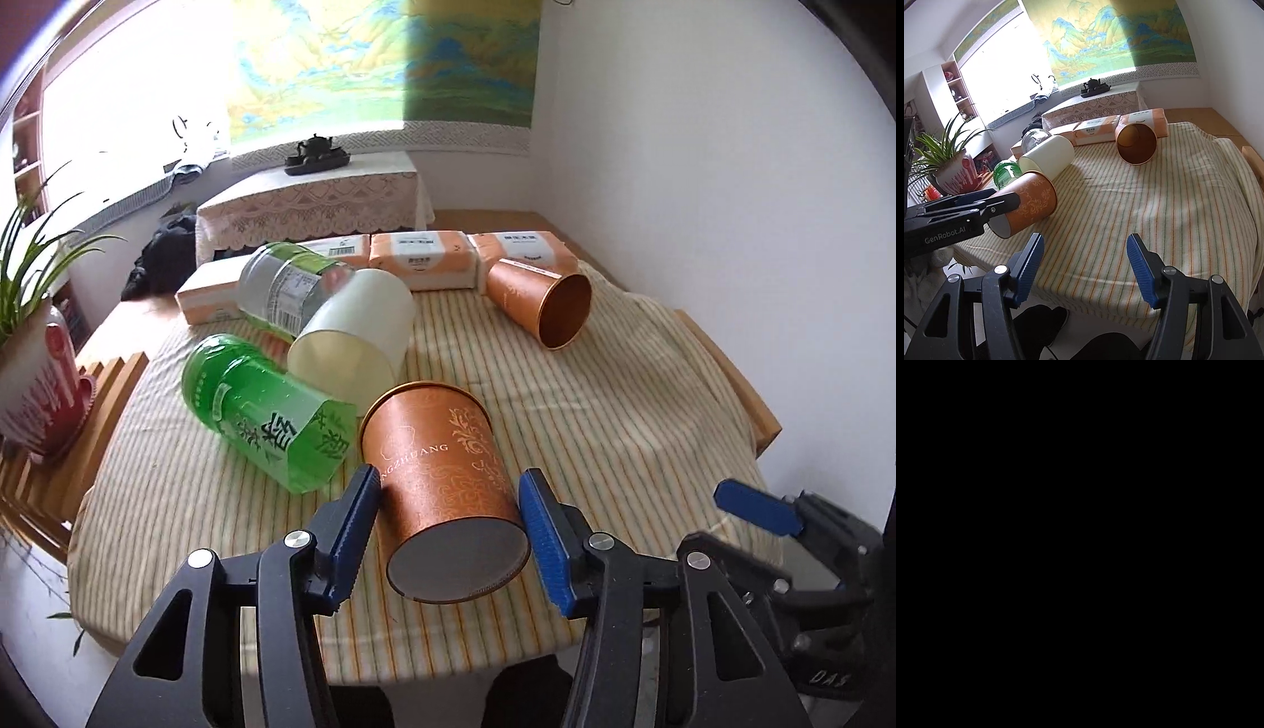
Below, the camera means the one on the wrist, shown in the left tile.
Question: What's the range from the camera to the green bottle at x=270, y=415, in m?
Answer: The estimated depth of the green bottle at x=270, y=415 from the camera is 0.163 m.

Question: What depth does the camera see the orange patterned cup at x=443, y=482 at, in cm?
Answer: Relative to the camera, the orange patterned cup at x=443, y=482 sits at a depth of 11.4 cm.

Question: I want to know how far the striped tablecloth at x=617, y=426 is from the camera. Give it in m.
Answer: The estimated depth of the striped tablecloth at x=617, y=426 from the camera is 0.243 m.

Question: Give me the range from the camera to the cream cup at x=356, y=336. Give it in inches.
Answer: From where the picture was taken, the cream cup at x=356, y=336 is about 7.5 in away.

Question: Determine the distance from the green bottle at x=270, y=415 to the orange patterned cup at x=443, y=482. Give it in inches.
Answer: The 3D distance between the green bottle at x=270, y=415 and the orange patterned cup at x=443, y=482 comes to 4.2 in.

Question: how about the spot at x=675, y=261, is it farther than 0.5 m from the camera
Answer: yes

